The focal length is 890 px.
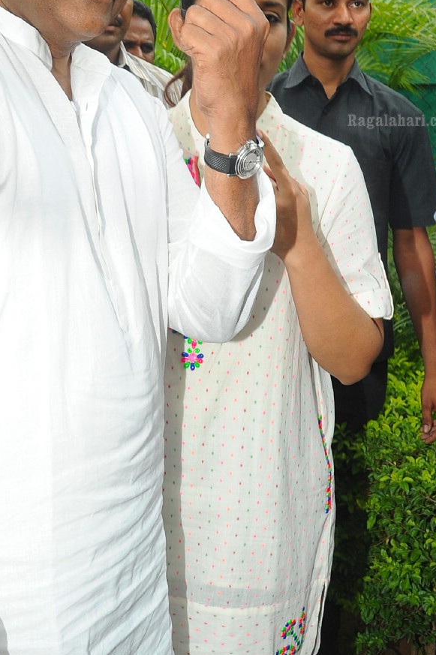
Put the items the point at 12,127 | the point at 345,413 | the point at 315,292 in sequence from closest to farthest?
the point at 12,127 → the point at 315,292 → the point at 345,413

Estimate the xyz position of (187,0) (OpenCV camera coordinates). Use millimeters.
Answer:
(-67, -742, 1953)

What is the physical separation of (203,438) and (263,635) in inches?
16.0

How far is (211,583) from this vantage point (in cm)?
189

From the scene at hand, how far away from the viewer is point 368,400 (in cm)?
299

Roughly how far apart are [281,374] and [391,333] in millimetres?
1229

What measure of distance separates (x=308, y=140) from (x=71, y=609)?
3.55 ft

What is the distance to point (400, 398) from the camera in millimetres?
3166

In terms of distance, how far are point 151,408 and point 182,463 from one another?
0.41 meters

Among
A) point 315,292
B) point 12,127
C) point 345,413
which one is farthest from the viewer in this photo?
point 345,413

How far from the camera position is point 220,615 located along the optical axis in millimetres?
1894

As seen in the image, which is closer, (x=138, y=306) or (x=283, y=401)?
(x=138, y=306)

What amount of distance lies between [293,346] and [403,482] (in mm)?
961

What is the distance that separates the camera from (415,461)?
2.74 meters

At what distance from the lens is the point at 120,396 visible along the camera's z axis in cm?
140

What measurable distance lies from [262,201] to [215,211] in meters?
0.10

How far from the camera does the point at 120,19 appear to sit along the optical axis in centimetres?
275

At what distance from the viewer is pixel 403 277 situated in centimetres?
330

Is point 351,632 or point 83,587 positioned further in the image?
point 351,632

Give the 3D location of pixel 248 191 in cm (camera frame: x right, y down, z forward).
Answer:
(5, -23, 152)

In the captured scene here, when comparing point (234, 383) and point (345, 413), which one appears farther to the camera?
point (345, 413)

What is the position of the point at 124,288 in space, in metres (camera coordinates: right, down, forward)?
(-0.15, -0.06, 1.44)

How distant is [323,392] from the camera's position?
78.8 inches
